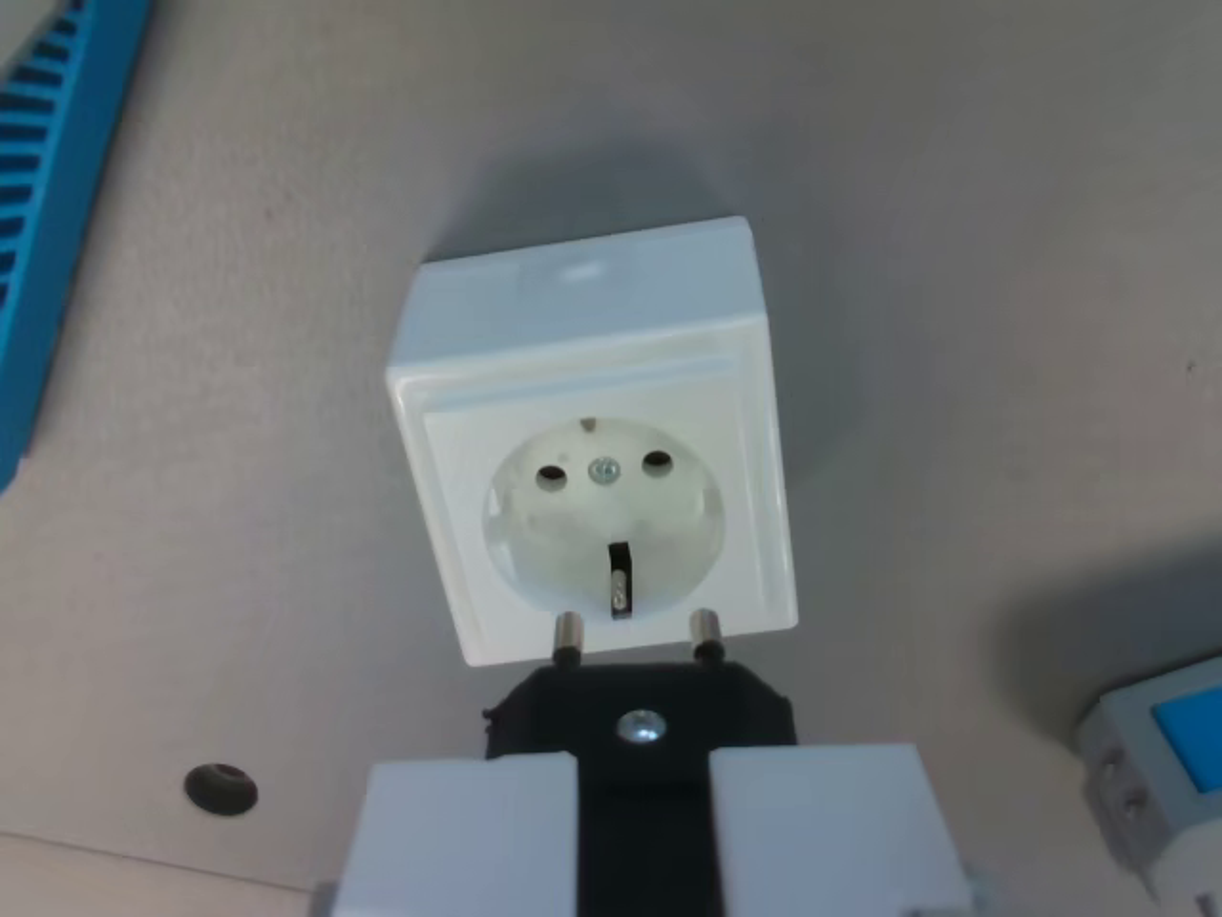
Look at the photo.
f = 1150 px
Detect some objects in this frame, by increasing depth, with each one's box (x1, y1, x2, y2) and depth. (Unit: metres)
1. blue plastic basket: [0, 0, 149, 491], 0.179 m
2. white power socket: [388, 218, 796, 665], 0.185 m
3. gray box: [1077, 657, 1222, 915], 0.249 m

